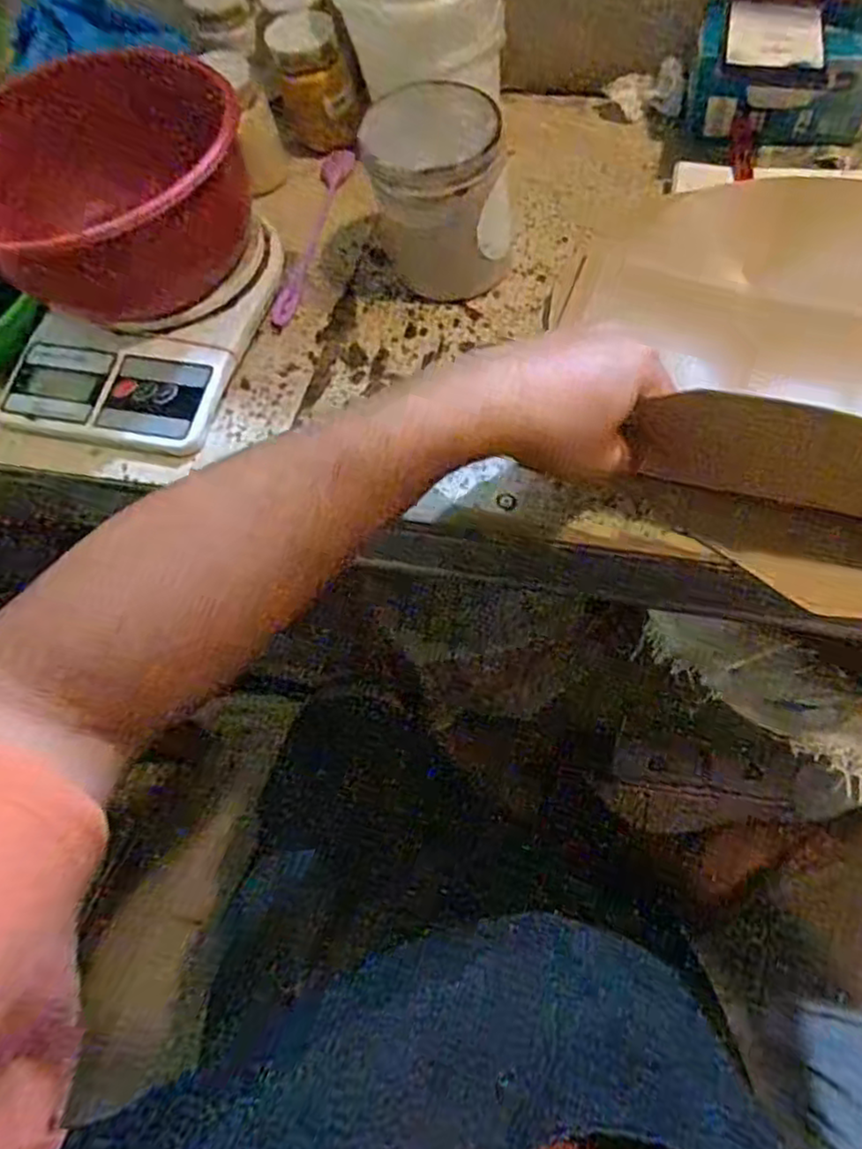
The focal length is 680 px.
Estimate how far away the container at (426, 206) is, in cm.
46.3
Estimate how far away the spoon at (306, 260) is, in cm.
53.6
